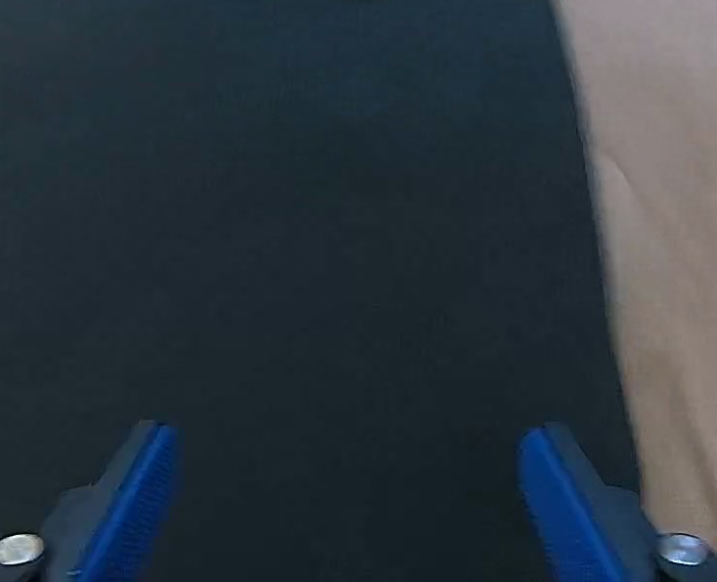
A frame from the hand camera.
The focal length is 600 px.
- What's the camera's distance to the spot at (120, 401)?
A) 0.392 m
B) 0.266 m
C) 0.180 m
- C) 0.180 m
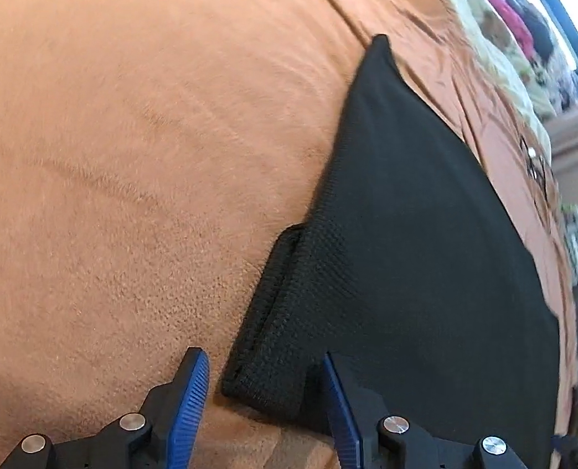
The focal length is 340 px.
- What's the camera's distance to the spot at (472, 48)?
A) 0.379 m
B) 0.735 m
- B) 0.735 m
